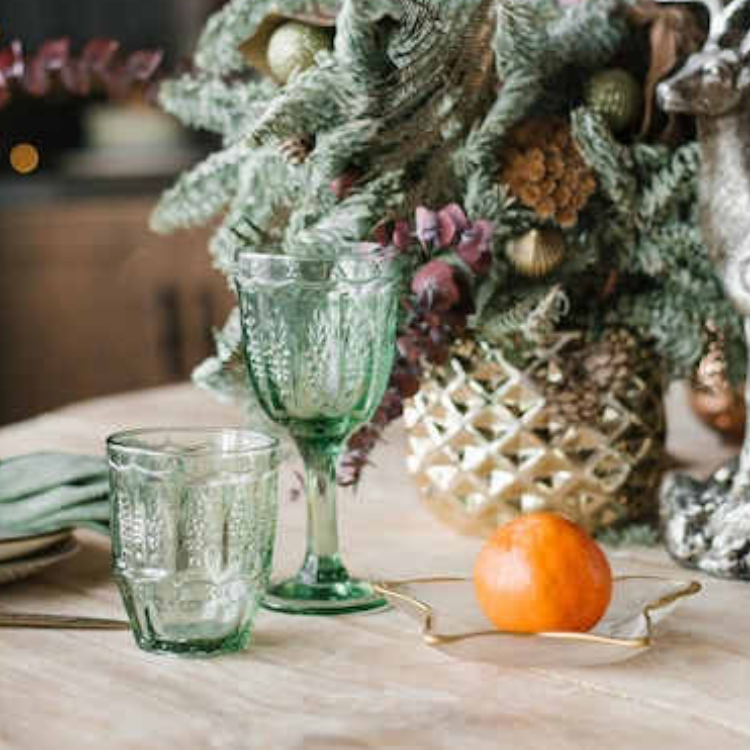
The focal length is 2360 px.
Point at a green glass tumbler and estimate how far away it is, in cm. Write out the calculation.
Location: (193, 534)
Edge pixels: (191, 655), (195, 429)
Span in pixels = sqrt((195 - 191)**2 + (655 - 429)**2) = 226 px
Physical span ~ 9.4 cm
Distance = focal length * physical span / span in pixels = 2360 * 9.4 / 226 = 98.2 cm
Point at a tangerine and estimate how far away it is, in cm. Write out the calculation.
Location: (542, 575)
Edge pixels: (474, 567), (611, 585)
Span in pixels = sqrt((611 - 474)**2 + (585 - 567)**2) = 138 px
Physical span ~ 5.8 cm
Distance = focal length * physical span / span in pixels = 2360 * 5.8 / 138 = 99.2 cm
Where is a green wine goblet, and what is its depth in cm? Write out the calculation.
Location: (320, 385)
Edge pixels: (316, 247), (324, 611)
Span in pixels = sqrt((324 - 316)**2 + (611 - 247)**2) = 364 px
Physical span ~ 16.2 cm
Distance = focal length * physical span / span in pixels = 2360 * 16.2 / 364 = 105.0 cm
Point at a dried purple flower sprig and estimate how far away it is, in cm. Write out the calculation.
Location: (425, 312)
Edge pixels: (354, 484), (463, 211)
Span in pixels = sqrt((463 - 354)**2 + (484 - 211)**2) = 294 px
Physical span ~ 13.8 cm
Distance = focal length * physical span / span in pixels = 2360 * 13.8 / 294 = 110.8 cm
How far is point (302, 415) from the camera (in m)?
1.056
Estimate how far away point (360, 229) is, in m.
1.114
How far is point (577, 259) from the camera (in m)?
1.137
